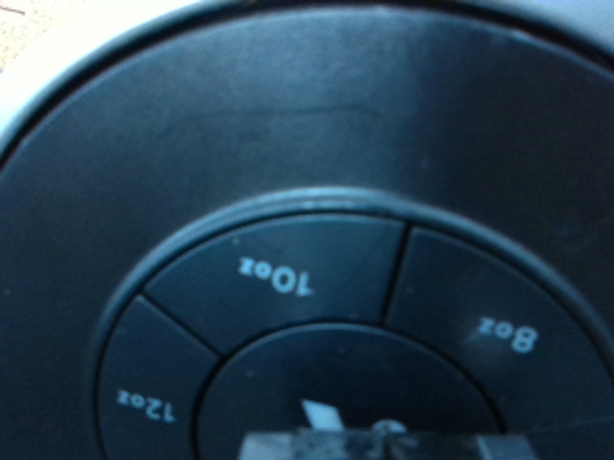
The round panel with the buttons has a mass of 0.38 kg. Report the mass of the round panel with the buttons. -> The round panel has a mass of 0.38 kg.
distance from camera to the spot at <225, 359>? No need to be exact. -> The camera is 72 millimeters from the spot at <225, 359>.
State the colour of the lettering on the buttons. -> White or pale grey
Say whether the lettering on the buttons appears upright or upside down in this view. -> The lettering appears upside down.
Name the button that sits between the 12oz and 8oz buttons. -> The 10oz button sits between them.
